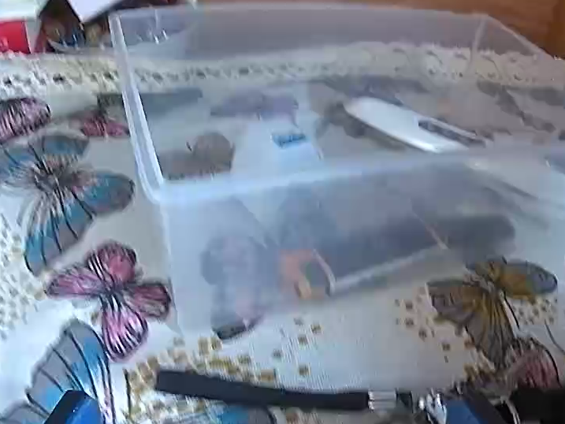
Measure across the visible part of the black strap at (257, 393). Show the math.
True size ≈ 7.7 cm
Edge pixels: (155, 382), (369, 406)
Size in the image = sqrt((369 - 155)^2 + (406 - 382)^2) = 215 px
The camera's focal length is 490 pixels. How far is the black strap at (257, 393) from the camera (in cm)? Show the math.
Distance from the camera = focal length * true size / size in the image = 490 * 7.7 / 215 = 17.5 cm
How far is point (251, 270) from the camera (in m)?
0.165
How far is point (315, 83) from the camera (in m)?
0.326
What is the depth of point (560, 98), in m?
0.251
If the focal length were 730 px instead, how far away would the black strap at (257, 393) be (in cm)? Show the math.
Distance from the camera = focal length * true size / size in the image = 730 * 7.7 / 215 = 26.1 cm
